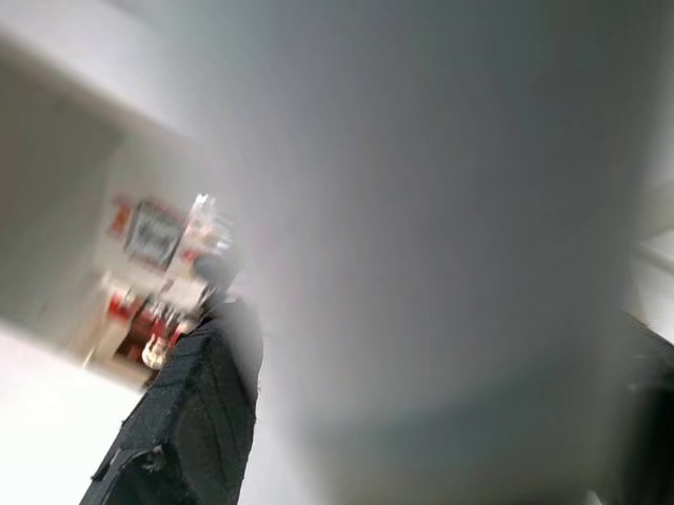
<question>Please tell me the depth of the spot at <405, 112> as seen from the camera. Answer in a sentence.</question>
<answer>That's 7.8 centimetres.</answer>
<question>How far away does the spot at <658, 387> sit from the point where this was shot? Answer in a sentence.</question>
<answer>Its depth is about 6.4 centimetres.</answer>
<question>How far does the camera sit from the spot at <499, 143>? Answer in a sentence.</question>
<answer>That's 7.5 centimetres.</answer>
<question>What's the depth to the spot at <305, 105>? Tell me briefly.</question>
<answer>Maybe 8.4 centimetres.</answer>
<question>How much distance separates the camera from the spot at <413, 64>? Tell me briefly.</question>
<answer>Roughly 7.8 centimetres.</answer>
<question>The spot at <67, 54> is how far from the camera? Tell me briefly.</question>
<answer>Depth: 83.0 centimetres.</answer>
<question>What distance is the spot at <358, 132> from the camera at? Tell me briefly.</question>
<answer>Somewhere near 8.0 centimetres.</answer>
